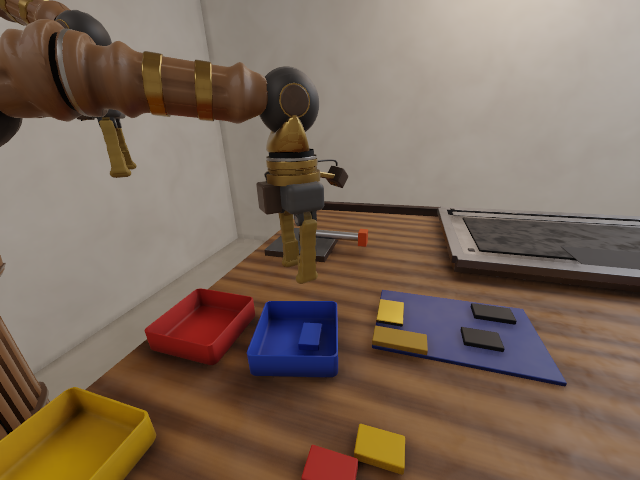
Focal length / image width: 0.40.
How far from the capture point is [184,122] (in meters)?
2.19

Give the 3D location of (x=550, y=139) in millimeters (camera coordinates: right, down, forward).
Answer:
(1609, -702, 1905)

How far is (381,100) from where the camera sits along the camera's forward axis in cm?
212.0

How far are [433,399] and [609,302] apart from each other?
49.4 cm

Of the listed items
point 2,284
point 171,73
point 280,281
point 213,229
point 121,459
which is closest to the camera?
point 171,73

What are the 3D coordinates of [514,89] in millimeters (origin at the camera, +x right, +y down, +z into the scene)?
(1326, -1026, 1860)

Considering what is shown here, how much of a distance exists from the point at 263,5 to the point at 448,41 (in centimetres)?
141.4

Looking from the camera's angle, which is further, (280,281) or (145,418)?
(280,281)

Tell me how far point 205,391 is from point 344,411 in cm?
20.8

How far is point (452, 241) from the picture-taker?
77.1 centimetres

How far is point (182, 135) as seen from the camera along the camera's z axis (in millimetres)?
2183

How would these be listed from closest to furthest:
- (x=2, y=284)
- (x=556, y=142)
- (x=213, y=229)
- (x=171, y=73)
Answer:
(x=171, y=73), (x=2, y=284), (x=556, y=142), (x=213, y=229)

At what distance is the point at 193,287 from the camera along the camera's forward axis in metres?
2.12

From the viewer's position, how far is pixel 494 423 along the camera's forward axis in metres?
0.35

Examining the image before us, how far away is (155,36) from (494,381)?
2.60m

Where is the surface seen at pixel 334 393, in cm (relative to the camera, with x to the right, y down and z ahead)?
(2.1, 22.4, 39.8)

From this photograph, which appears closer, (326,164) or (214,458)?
(214,458)

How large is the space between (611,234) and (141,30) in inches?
103.60

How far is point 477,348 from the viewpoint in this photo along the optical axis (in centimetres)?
45.8

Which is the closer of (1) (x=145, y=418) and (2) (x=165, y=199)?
(1) (x=145, y=418)

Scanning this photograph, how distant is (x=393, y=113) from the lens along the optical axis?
2.13 m

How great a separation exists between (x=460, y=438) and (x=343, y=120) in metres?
2.28

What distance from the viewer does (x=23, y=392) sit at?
61.3 centimetres
